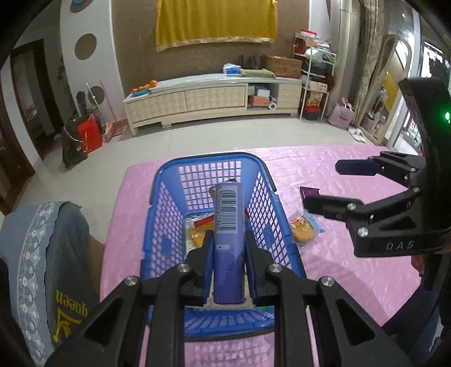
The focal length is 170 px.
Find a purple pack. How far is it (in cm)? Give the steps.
Position in the image: (227, 240)
Opposite edges: (214, 242), (244, 242)
Apparent size = 244 − 214 = 30 px
Physical size ≈ 1.8 cm
Depth = focal length × physical size ÷ apparent size = 170 × 1.8 ÷ 30 = 10.2 cm
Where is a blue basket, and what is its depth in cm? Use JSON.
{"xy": [158, 214], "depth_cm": 22.3}
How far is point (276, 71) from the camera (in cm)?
128.0
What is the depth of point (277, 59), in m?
1.19
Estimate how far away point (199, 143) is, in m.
1.26
